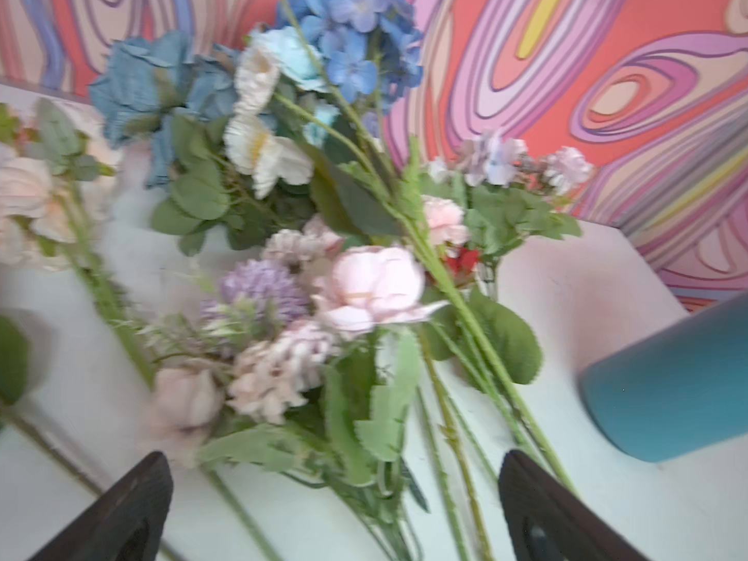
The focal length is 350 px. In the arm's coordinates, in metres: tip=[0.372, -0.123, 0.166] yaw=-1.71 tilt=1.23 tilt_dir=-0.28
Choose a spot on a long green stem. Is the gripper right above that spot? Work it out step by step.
Long green stem: pixel (422, 411)
Where the gripper would land: (237, 550)
Error right in the image ≈ 0.139 m
Error up in the image ≈ 0.092 m
Image right, in the arm's axes = (cos(yaw), sin(yaw)) = (cos(-1.71), sin(-1.71)) = (-0.139, -0.990)
Image up, in the arm's axes = (-sin(yaw), cos(yaw)) = (0.990, -0.139)
Move = error right × image right + error up × image up = 0.139 × (-0.139, -0.990) + 0.092 × (0.990, -0.139) = (0.072, -0.150) m
Target = tip + move = (0.372, -0.123) + (0.072, -0.150) = (0.444, -0.273) m
Length of the move = √(0.072² + (-0.150)²) = 0.166 m
Lined up (within 0.02 m)? 0.166 ≥ 0.02, so no
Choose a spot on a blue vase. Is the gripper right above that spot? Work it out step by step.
Blue vase: pixel (729, 372)
Where the gripper would land: (237, 550)
Error right in the image ≈ 0.313 m
Error up in the image ≈ 0.090 m
Image right, in the arm's axes = (cos(yaw), sin(yaw)) = (cos(-1.71), sin(-1.71)) = (-0.139, -0.990)
Image up, in the arm's axes = (-sin(yaw), cos(yaw)) = (0.990, -0.139)
Move = error right × image right + error up × image up = 0.313 × (-0.139, -0.990) + 0.090 × (0.990, -0.139) = (0.046, -0.322) m
Target = tip + move = (0.372, -0.123) + (0.046, -0.322) = (0.418, -0.445) m
Length of the move = √(0.046² + (-0.322)²) = 0.325 m
Lined up (within 0.02 m)? 0.325 ≥ 0.02, so no
